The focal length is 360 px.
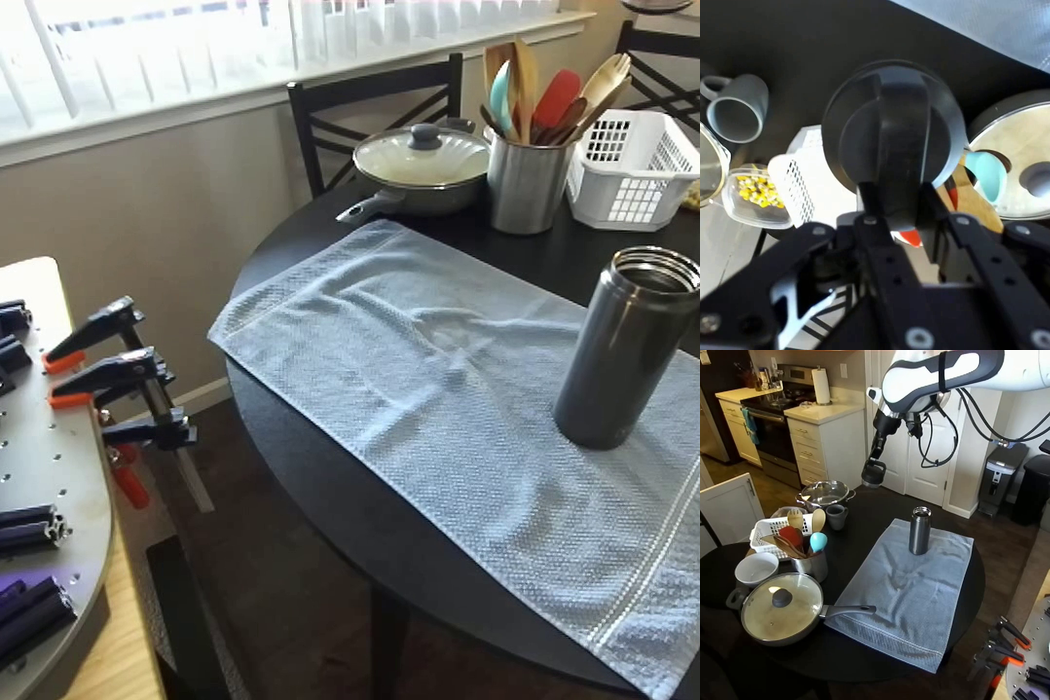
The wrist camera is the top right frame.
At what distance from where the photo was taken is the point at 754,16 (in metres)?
0.55

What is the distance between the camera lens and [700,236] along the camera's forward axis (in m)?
1.51

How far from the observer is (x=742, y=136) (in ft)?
1.89

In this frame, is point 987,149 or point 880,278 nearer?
point 880,278

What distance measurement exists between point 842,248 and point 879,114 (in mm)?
66

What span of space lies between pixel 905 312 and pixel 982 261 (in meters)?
0.03

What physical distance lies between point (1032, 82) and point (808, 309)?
0.62 metres

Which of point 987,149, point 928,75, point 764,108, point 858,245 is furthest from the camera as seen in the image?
point 987,149

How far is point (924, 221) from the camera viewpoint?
0.531 feet

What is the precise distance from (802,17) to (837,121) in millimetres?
450

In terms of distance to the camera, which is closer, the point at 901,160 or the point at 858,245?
the point at 858,245

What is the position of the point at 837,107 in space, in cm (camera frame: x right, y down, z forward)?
(-1.8, -3.2, 16.8)

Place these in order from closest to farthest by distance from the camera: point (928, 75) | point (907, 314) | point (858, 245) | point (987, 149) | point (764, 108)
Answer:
point (907, 314) → point (858, 245) → point (928, 75) → point (764, 108) → point (987, 149)

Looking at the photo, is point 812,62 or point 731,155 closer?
point 812,62

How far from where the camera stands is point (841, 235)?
0.420ft

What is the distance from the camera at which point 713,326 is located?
7.8cm

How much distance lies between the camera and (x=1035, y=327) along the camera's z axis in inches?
3.02

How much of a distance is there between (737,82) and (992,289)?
0.57m

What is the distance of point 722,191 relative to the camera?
28.56 inches

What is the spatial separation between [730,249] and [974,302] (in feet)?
5.41

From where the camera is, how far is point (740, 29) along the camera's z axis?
55.9cm

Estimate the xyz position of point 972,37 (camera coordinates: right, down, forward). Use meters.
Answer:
(0.150, -0.214, 0.576)

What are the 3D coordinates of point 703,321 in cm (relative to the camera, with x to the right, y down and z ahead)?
(-4.0, 3.4, 7.9)
